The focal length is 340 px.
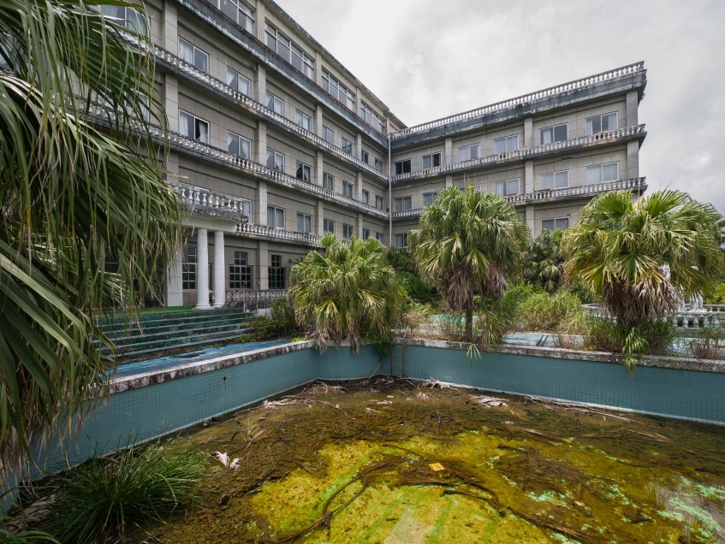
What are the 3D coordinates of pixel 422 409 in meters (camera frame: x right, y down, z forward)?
(1.12, 2.56, 6.27)

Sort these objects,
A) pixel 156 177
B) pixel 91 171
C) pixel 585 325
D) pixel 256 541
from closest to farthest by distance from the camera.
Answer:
1. pixel 91 171
2. pixel 156 177
3. pixel 256 541
4. pixel 585 325

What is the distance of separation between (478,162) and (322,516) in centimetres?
2321

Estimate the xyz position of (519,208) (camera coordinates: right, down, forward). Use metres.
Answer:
(9.85, -3.94, 21.52)

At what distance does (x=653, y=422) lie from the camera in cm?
556

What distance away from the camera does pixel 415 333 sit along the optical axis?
8.69 metres

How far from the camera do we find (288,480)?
4.02m

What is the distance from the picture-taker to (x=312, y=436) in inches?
205

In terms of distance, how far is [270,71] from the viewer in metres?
18.1

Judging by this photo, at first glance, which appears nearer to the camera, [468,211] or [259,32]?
[468,211]

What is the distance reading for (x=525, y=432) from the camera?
17.1 feet

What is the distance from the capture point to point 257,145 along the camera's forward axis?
17504 millimetres

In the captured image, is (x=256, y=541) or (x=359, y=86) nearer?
(x=256, y=541)

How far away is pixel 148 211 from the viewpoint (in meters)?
2.17

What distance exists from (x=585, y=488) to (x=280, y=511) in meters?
3.36

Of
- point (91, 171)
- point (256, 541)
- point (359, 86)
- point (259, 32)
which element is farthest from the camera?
point (359, 86)

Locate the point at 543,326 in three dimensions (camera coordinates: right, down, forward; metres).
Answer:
(5.11, 1.54, 9.54)

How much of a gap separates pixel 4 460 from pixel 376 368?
7.10 meters

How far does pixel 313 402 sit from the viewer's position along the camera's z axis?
21.9ft

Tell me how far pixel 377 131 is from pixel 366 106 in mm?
2067

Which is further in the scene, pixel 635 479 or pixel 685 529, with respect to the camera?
pixel 635 479

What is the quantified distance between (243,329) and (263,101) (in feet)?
41.8

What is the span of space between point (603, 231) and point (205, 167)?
14731mm
